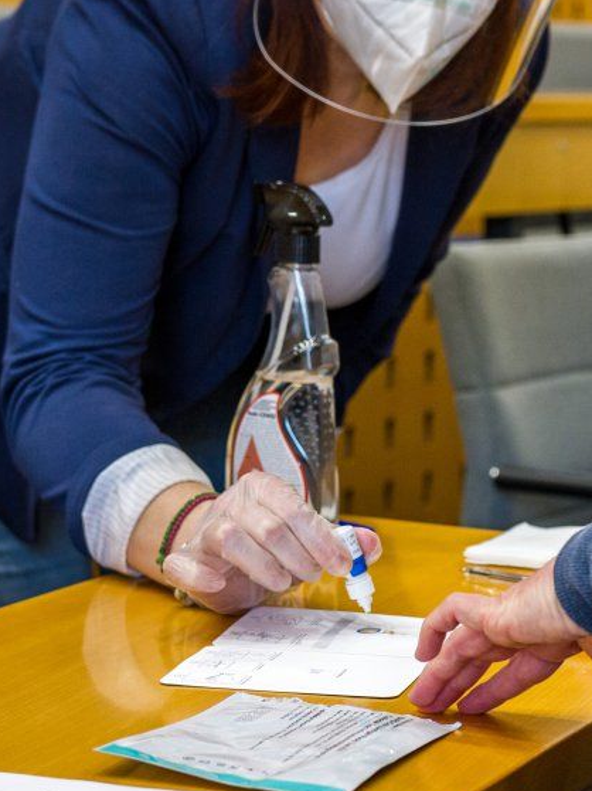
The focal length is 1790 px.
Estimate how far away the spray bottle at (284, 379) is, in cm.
143.5
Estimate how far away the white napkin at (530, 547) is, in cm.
142.7
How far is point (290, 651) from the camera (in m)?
1.20
